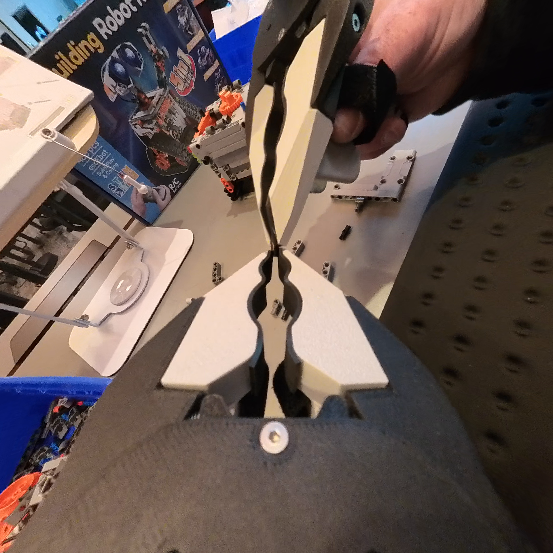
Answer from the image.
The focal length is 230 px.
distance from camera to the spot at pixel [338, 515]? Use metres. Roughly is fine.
0.04
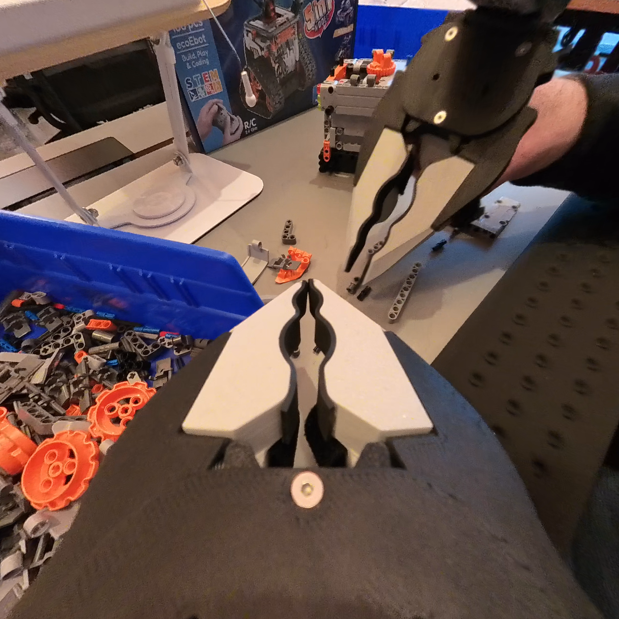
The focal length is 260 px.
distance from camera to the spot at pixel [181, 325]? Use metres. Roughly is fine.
0.21
